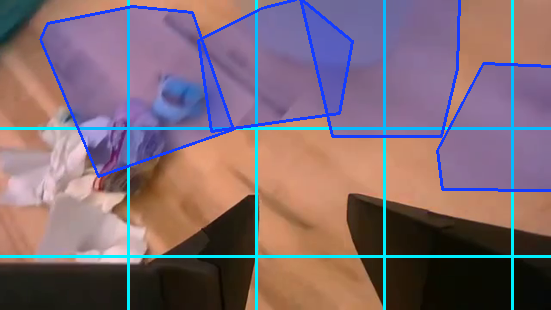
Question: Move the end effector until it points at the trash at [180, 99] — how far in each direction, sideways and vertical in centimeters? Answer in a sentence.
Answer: Correction is 10.6 centimetres to the left and 1.2 centimetres up.

